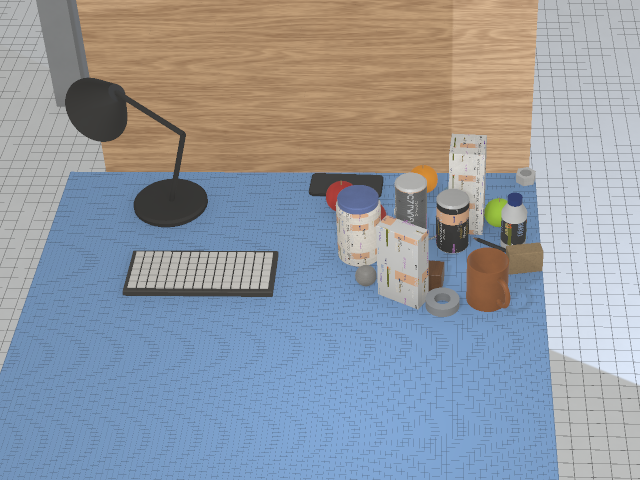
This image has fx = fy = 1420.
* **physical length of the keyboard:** 0.30 metres
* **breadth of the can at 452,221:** 0.06 metres
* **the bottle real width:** 0.05 metres
